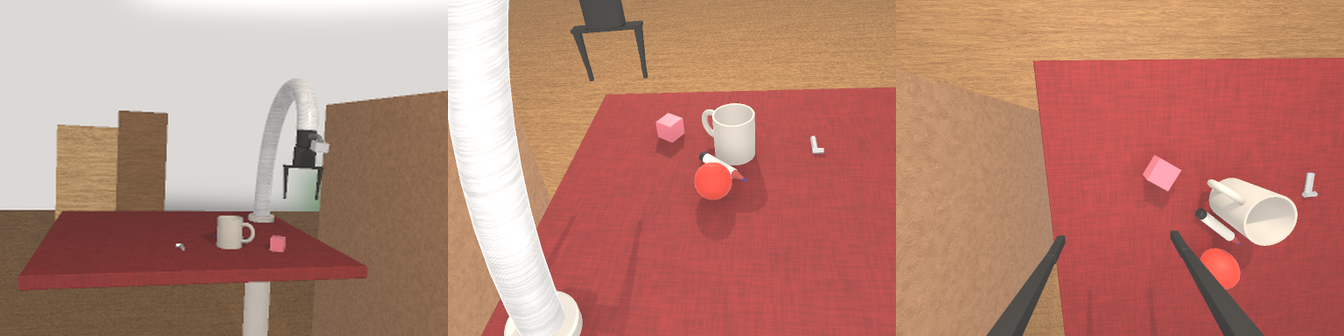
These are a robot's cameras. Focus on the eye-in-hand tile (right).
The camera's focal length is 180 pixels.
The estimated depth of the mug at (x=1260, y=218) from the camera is 26 centimetres.
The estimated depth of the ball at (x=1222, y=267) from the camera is 26 centimetres.
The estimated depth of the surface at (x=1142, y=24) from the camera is 86 centimetres.
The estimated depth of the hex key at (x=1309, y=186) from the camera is 29 centimetres.
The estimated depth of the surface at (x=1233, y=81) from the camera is 25 centimetres.
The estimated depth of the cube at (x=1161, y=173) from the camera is 24 centimetres.
